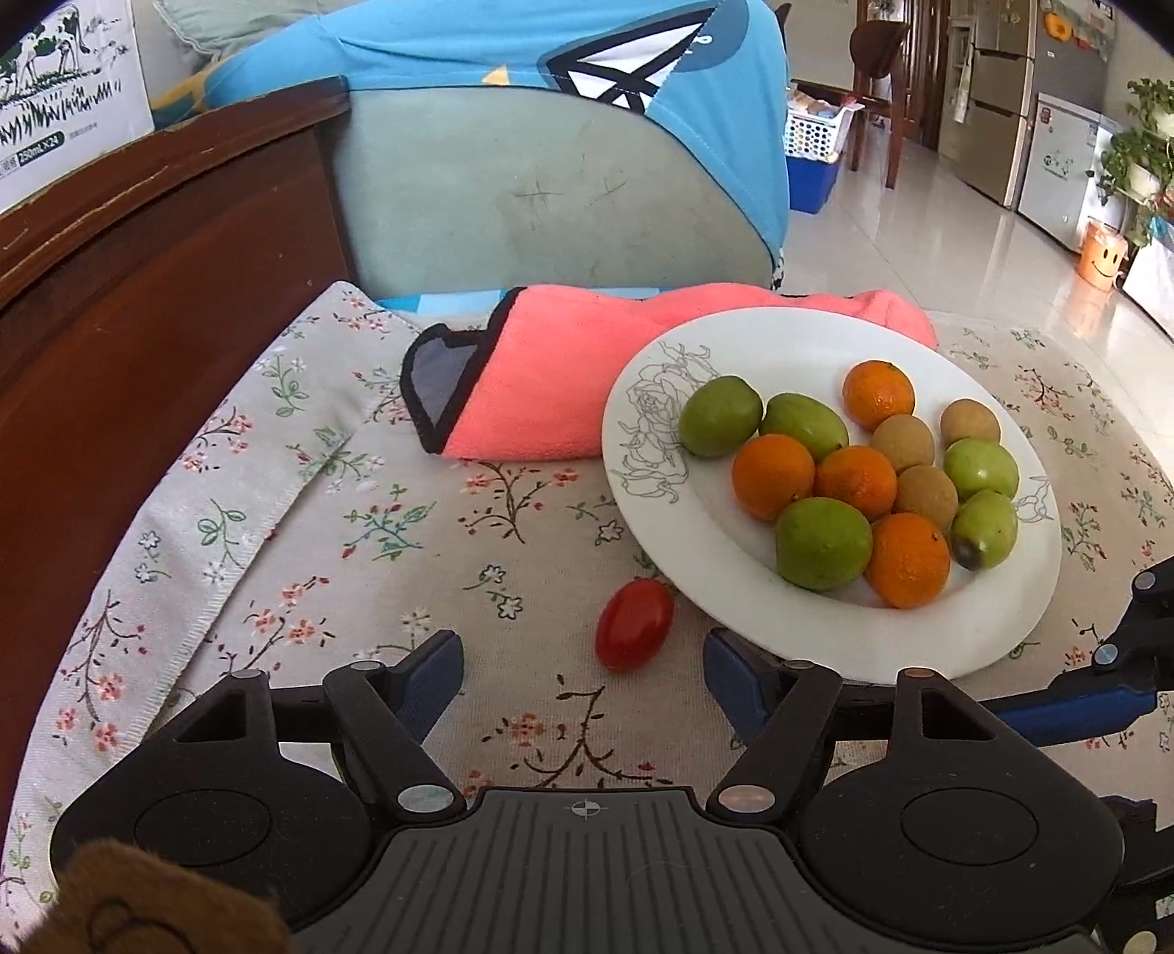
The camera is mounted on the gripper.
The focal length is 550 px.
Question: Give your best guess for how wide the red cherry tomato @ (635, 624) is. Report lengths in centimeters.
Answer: 2.1 centimeters

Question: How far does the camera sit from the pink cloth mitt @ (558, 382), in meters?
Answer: 0.236 meters

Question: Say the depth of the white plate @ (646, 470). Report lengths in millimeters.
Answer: 197 millimeters

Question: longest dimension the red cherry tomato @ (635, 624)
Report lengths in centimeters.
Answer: 3.2 centimeters

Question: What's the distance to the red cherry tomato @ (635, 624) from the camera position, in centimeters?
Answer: 15.6 centimeters

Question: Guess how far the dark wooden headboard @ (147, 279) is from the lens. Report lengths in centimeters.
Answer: 16.7 centimeters

